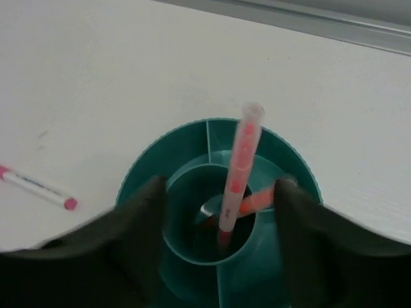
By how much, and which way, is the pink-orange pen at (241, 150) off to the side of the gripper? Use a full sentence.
Relative to the jaws, the side-to-side position of the pink-orange pen at (241, 150) is 1.1 cm right.
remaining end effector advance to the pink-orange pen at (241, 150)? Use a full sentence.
The remaining forward travel before the fingers are even with the pink-orange pen at (241, 150) is 2.3 cm.
